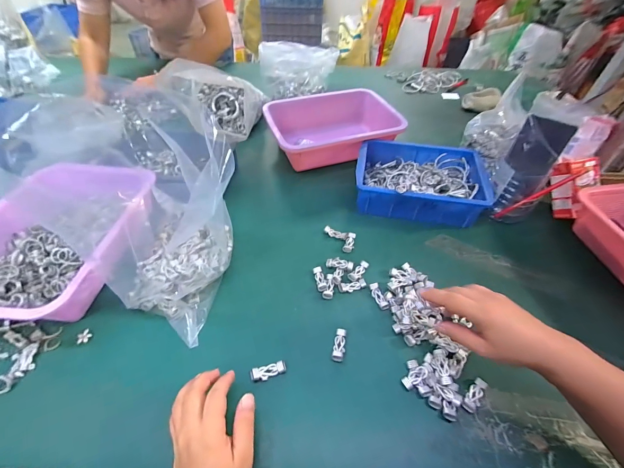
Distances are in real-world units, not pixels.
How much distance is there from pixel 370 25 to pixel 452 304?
8.862 feet

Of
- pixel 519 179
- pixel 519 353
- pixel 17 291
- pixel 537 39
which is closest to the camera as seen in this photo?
pixel 519 353

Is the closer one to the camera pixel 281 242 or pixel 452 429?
pixel 452 429

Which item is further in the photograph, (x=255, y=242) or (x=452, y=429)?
(x=255, y=242)

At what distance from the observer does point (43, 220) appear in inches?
19.36

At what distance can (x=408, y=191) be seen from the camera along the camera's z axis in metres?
0.529

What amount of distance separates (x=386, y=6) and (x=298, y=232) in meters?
2.357

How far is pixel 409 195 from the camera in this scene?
52.4 centimetres

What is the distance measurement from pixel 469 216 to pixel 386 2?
2.310 m

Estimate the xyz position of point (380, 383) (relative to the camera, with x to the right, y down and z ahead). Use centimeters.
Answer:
(8.8, 19.3, 38.0)

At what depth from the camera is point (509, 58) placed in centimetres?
170.7

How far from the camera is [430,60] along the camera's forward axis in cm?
223.8

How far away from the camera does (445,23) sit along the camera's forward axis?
2053 mm

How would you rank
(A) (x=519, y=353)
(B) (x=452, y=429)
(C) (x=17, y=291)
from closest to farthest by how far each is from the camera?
(A) (x=519, y=353) < (B) (x=452, y=429) < (C) (x=17, y=291)

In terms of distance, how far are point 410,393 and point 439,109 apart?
85.6 cm

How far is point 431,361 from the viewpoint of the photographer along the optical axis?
1.290ft

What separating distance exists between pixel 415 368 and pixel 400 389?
34 mm

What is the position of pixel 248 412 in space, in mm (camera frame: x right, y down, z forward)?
(-69, 194, 320)

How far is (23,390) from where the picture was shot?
372 millimetres

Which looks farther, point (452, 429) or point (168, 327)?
point (168, 327)

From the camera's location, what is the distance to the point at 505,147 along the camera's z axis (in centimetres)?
58.1

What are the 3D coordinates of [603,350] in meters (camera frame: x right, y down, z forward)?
(0.427, 0.171, 0.433)

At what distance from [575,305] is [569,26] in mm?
2180
